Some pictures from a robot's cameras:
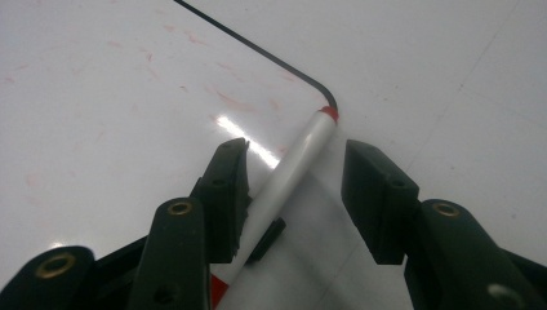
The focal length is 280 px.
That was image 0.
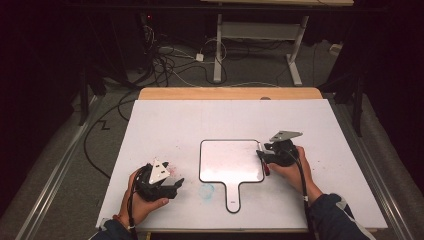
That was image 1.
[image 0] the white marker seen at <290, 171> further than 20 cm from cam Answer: No.
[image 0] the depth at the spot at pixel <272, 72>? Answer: The spot at pixel <272, 72> sits about 14.4 cm away.
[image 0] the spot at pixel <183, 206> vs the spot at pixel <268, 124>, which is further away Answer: The spot at pixel <268, 124>, I'd say.
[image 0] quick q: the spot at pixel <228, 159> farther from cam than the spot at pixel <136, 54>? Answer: No.
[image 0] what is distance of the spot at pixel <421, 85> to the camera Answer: About 14.7 cm.
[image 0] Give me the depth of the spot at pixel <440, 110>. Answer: 14.0 cm, roughly.
